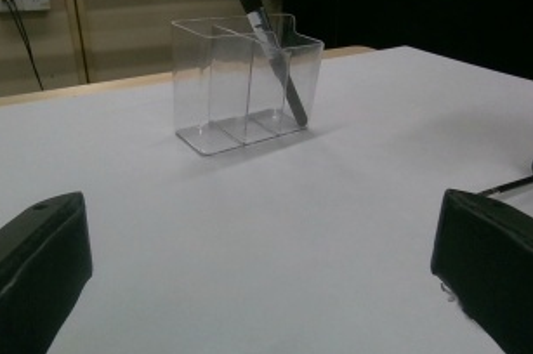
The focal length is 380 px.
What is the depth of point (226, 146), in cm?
33.2
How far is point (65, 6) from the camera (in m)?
1.316
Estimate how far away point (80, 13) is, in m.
1.359
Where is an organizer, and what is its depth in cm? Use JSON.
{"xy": [245, 78], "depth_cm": 30.6}
